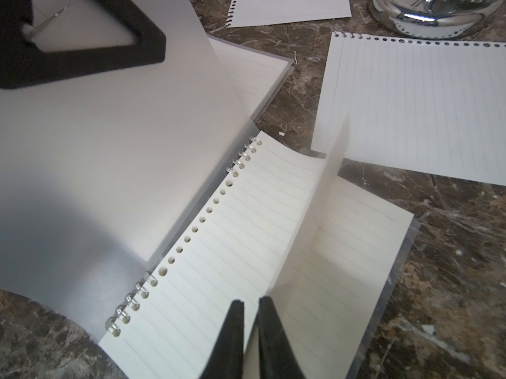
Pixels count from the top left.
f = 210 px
**Question:** Sweeping your eyes across this photo in one direction, from which side, right or left, should you start so that the lined page at (255, 69) is seen before the lined notebook at (451, 107)?
**Answer:** left

**Question:** To put the lined page at (255, 69) on the opposite side of the lined notebook at (451, 107) in the camera's view, should it be moved right or left?
**Answer:** right

